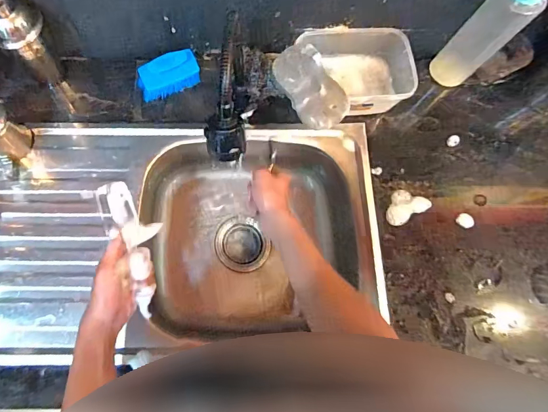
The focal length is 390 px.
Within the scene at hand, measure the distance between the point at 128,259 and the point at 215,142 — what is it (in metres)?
0.200

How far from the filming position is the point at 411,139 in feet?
2.427

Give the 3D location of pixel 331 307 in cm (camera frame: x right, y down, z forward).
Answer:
(6.8, 12.8, 53.1)

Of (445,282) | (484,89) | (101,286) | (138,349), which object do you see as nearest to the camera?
(101,286)

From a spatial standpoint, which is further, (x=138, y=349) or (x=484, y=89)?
(x=484, y=89)

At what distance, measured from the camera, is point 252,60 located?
2.261 ft

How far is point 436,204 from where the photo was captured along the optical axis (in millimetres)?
736

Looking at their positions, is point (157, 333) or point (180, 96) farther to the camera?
point (180, 96)

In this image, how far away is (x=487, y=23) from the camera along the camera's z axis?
659 millimetres

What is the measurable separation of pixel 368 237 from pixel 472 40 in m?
0.380

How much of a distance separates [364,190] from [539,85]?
1.292 feet

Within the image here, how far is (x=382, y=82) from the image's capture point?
74.4 cm

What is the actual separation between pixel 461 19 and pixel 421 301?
1.554 ft

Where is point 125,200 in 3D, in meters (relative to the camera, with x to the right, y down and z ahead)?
(-0.201, -0.009, 0.497)

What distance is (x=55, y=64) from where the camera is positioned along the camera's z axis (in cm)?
66.7

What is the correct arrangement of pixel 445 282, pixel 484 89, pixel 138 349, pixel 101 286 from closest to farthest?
1. pixel 101 286
2. pixel 138 349
3. pixel 445 282
4. pixel 484 89

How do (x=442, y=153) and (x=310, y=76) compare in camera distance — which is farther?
(x=442, y=153)

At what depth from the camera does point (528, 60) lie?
0.746 metres

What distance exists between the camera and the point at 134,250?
508mm

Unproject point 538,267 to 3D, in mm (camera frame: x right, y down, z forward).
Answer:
(427, 95, 725)

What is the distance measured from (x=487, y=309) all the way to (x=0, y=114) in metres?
0.823

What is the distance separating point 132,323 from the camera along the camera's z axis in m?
0.597

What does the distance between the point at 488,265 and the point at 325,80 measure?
0.406 m
